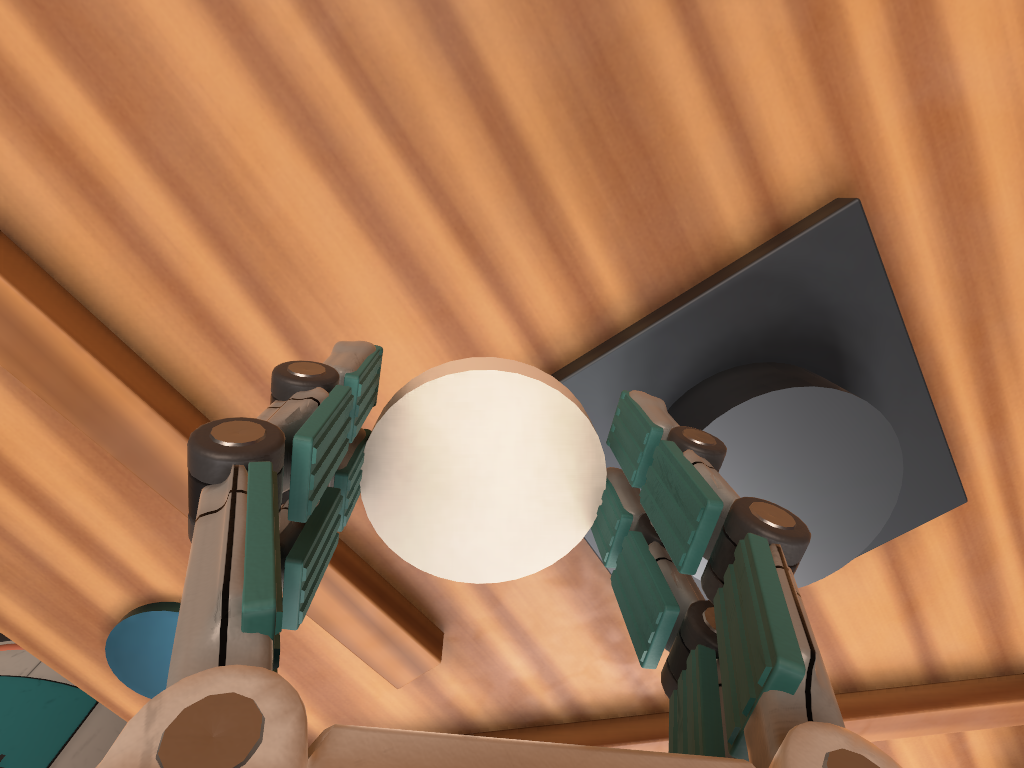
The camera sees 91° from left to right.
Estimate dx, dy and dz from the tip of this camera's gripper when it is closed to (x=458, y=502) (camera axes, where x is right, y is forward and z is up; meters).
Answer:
(-0.011, 0.010, -0.014)

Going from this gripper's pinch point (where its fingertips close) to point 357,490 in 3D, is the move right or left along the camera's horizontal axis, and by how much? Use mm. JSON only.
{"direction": "left", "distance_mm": 41}

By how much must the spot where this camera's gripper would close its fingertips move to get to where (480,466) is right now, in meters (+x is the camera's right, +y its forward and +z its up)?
(-0.004, 0.006, -0.002)

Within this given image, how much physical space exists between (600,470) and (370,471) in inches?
2.76

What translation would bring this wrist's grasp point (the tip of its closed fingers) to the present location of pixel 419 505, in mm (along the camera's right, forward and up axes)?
(-23, 10, -15)

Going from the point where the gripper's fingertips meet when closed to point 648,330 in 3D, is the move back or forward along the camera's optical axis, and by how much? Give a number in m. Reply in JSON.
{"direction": "forward", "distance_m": 0.126}

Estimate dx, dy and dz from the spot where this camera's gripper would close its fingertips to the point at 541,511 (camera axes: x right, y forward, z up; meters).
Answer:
(0.015, 0.013, -0.018)

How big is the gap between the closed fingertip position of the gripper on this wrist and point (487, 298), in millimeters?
151

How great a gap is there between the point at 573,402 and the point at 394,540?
2.85 inches

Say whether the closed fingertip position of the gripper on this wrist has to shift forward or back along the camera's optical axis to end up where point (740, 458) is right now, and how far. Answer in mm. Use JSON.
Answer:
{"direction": "forward", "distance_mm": 113}

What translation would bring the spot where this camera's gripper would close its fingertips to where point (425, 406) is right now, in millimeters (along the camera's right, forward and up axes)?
(-19, -2, 16)

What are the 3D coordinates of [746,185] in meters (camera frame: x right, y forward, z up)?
(0.124, 0.266, 0.105)

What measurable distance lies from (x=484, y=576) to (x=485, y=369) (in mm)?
73

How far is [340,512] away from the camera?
138 millimetres

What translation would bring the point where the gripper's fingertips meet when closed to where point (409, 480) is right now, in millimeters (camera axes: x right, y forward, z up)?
(-26, 6, -7)

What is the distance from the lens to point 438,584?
349 mm

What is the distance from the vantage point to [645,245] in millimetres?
274

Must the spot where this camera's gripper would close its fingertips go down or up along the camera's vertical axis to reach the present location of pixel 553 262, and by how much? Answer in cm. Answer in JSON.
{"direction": "up", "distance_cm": 8.9}

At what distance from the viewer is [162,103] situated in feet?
0.786

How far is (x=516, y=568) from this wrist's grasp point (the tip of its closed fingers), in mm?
44
